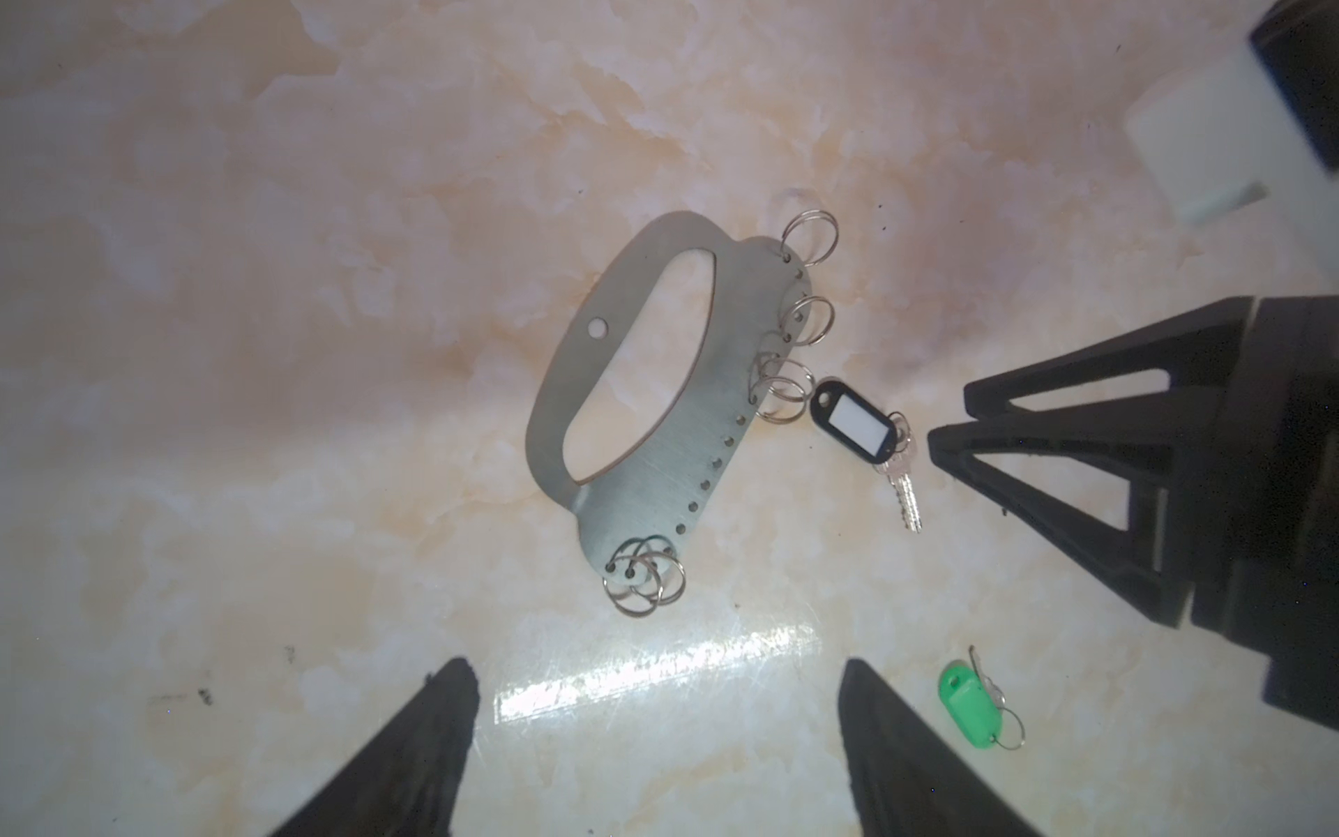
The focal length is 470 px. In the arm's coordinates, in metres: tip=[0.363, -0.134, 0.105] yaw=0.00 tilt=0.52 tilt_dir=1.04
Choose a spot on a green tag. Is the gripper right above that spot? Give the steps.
Green tag: pixel (964, 695)
Spot straight below the gripper: (578, 551)
Error right in the image ≈ 0.198 m
Error up in the image ≈ -0.086 m
Image right, in the arm's axes = (cos(yaw), sin(yaw)) = (cos(0.00), sin(0.00)) = (1.000, 0.000)
Image up, in the arm's axes = (-sin(yaw), cos(yaw)) = (0.000, 1.000)
Move = error right × image right + error up × image up = 0.198 × (1.000, 0.000) + (-0.086) × (0.000, 1.000) = (0.198, -0.086) m
Target = tip + move = (0.363, -0.134) + (0.198, -0.086) = (0.561, -0.220) m
Length of the move = √(0.198² + (-0.086)²) = 0.216 m
Lined up (within 0.02 m)? 0.216 ≥ 0.02, so no
